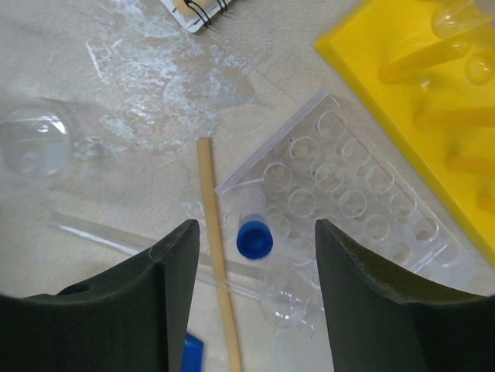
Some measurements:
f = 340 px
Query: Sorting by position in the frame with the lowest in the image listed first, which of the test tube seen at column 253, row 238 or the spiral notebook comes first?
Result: the test tube
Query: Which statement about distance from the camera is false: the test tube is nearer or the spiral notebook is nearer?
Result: the spiral notebook is nearer
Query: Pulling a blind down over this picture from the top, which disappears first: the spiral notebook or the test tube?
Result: the spiral notebook
